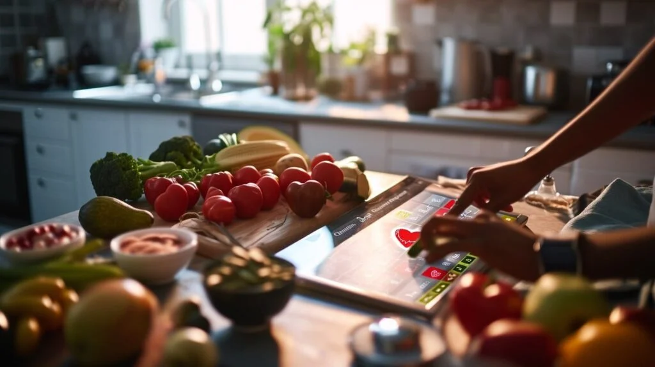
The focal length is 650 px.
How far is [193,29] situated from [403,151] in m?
2.06

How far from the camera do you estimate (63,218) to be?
1531 mm

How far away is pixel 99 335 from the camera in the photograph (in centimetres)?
84

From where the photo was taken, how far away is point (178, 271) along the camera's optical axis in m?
1.14

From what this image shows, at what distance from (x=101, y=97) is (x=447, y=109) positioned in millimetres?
1797

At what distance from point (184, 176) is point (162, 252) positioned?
1.79ft

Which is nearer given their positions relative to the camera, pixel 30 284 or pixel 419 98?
pixel 30 284

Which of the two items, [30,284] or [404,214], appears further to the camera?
[404,214]

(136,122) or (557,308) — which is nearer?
(557,308)

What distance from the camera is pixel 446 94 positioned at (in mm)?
3070

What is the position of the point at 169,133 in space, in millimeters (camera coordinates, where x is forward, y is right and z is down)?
(3166, -772, -246)

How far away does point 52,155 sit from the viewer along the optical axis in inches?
140

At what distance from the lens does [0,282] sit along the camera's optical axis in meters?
0.99

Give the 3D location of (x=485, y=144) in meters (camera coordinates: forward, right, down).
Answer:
(2.56, 0.62, -0.15)

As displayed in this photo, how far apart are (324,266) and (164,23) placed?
339 cm

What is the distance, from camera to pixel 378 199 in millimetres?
1635

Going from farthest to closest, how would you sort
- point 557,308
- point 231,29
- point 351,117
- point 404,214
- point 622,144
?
1. point 231,29
2. point 351,117
3. point 622,144
4. point 404,214
5. point 557,308

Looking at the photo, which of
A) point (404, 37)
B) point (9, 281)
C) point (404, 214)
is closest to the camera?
point (9, 281)

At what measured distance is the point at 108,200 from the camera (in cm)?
135

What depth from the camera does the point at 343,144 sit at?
112 inches

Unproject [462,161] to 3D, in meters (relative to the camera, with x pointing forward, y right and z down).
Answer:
(2.61, 0.55, -0.09)

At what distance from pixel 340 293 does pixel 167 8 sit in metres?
2.80

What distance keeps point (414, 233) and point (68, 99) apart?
256 cm
